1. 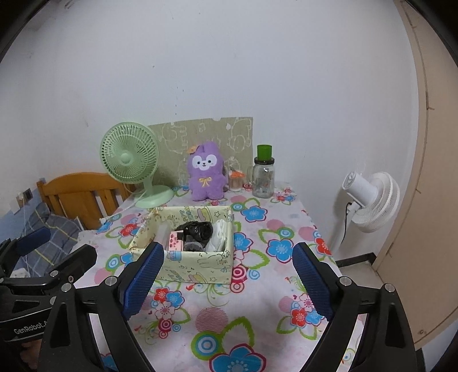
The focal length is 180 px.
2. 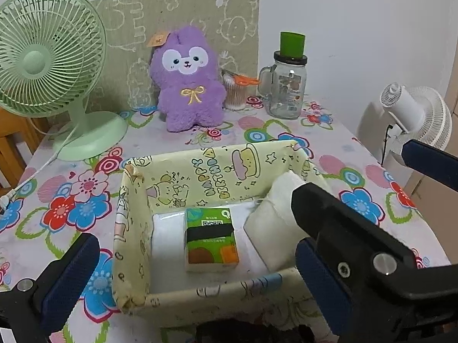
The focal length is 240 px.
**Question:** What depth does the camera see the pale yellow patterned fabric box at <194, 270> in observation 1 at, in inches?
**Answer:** 11.9

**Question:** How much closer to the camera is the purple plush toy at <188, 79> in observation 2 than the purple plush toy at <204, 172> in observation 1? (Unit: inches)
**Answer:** 7.6

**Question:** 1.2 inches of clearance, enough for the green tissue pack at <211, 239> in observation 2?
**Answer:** no

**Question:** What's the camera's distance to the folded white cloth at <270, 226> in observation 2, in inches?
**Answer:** 9.0

